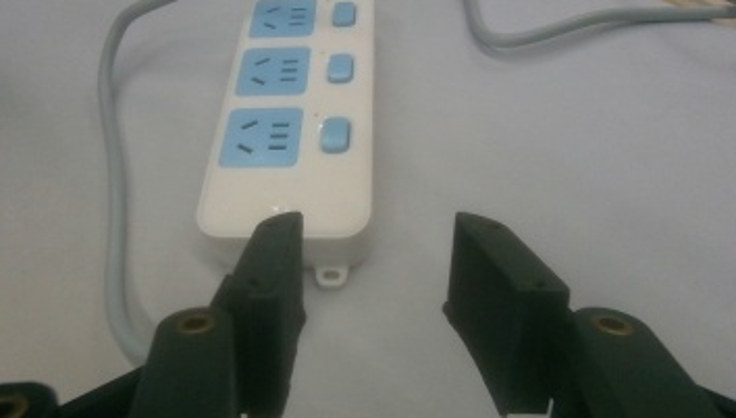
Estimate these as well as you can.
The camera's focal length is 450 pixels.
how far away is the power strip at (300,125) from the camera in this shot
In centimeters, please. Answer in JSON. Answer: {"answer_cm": 20.1}
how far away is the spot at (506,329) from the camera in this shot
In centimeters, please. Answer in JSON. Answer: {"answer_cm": 7.6}
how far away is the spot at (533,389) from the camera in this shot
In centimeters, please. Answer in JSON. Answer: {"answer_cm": 7.6}
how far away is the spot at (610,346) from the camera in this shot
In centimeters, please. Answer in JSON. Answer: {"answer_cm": 6.6}
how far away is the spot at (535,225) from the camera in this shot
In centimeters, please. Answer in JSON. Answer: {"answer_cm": 20.6}
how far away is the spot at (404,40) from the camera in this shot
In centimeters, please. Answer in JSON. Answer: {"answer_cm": 27.3}
